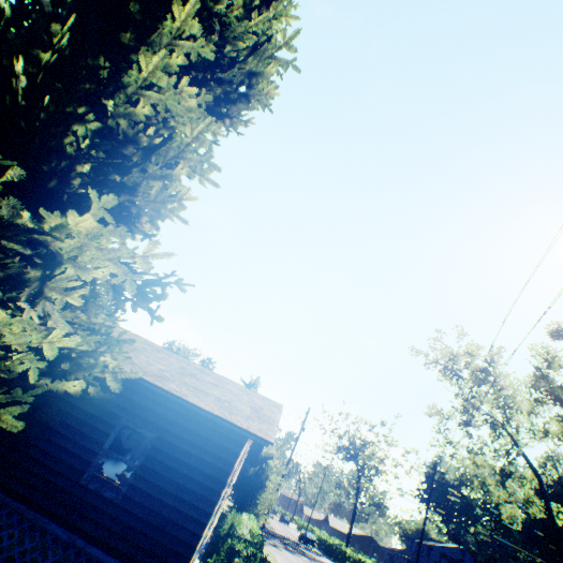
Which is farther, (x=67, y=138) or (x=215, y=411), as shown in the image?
(x=215, y=411)

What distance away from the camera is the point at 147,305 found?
24.9ft

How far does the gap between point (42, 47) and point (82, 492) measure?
370 inches

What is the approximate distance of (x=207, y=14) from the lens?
373 inches

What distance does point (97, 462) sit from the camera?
7947 mm

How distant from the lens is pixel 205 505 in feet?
25.3

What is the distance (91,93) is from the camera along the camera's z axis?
742cm

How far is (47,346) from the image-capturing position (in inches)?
211

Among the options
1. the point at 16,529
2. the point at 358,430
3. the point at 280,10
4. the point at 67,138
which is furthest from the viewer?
the point at 358,430

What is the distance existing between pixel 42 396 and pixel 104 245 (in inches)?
129

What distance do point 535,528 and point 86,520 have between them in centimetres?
8571

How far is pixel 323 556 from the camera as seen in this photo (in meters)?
47.6

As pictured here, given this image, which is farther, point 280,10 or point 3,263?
point 280,10

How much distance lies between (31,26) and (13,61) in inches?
57.0

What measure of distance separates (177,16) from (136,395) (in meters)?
8.92

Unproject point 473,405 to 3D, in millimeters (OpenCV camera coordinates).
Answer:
(15180, 9973, 26873)

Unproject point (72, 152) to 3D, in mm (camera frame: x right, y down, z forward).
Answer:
(-4245, -2571, 7058)

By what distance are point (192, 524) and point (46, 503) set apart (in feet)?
10.9

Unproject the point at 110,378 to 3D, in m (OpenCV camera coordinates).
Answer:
(-3.66, 2.09, 7.17)

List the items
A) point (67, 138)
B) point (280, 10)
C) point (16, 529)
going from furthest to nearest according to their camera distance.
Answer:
point (280, 10) → point (16, 529) → point (67, 138)

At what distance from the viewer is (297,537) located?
58.1 meters

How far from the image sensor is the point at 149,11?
875cm

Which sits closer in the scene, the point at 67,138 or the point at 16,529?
the point at 67,138
